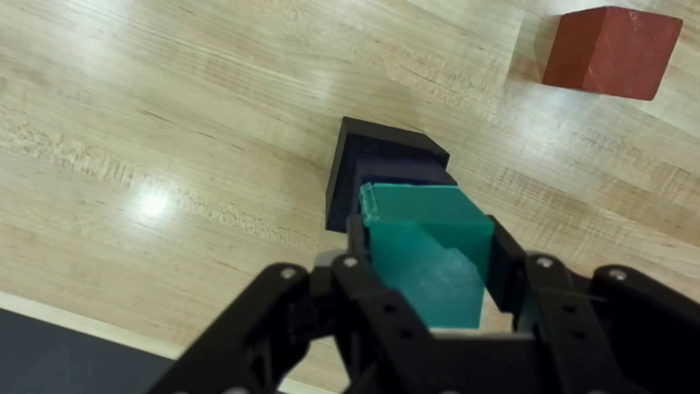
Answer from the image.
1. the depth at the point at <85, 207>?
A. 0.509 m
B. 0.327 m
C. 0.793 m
B
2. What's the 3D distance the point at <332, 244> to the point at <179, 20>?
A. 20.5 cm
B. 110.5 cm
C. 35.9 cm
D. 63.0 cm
A
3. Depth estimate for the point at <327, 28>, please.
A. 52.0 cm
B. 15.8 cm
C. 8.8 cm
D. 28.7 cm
D
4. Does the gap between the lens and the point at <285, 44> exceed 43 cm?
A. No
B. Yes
A
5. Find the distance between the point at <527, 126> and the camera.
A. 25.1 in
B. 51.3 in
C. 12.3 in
C
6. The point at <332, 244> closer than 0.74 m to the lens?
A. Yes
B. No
A
